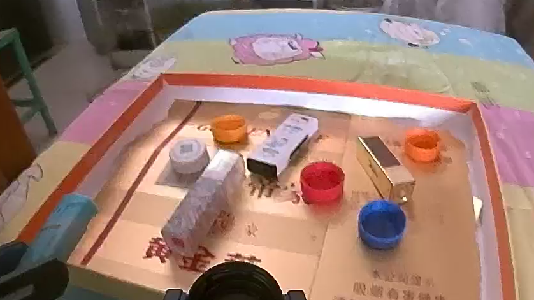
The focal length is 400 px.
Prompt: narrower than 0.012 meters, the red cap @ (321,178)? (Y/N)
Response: N

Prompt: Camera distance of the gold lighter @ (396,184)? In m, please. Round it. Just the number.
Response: 0.24

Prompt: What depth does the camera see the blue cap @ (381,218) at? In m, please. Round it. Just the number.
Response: 0.23

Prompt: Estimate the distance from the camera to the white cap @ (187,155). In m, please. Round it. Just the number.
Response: 0.30

